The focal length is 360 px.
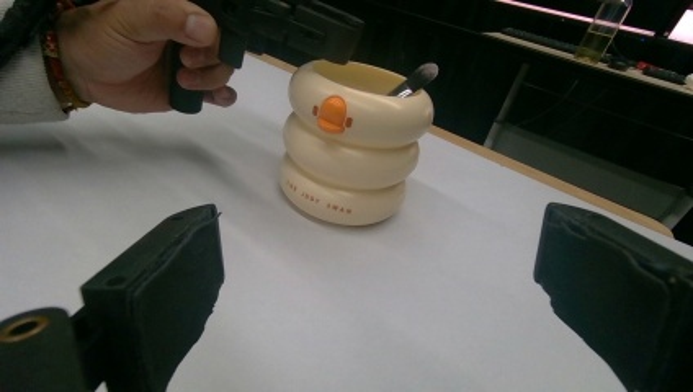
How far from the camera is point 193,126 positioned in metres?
0.346

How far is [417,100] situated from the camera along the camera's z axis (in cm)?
22.9

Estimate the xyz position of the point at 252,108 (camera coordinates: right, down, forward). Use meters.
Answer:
(-0.110, -0.103, 0.418)

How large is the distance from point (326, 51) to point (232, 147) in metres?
0.149

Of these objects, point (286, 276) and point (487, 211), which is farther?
point (487, 211)

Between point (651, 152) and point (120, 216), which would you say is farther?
point (651, 152)

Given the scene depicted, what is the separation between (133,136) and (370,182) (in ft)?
0.712

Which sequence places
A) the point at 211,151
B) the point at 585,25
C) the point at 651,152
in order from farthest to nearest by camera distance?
the point at 651,152 > the point at 585,25 > the point at 211,151

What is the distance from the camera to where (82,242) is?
0.200 metres

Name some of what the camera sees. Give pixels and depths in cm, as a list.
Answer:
- cup (352,154): 22.7 cm

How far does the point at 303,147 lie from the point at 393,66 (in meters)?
1.557

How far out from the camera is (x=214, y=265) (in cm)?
8.6

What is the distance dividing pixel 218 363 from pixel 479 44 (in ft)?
3.740

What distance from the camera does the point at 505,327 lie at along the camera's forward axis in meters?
0.215

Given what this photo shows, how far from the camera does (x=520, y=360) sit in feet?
0.645

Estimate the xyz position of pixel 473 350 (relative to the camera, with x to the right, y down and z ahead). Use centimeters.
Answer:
(7.0, 8.5, 19.5)

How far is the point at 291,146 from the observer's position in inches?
9.65

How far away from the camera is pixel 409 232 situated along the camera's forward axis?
0.277 metres
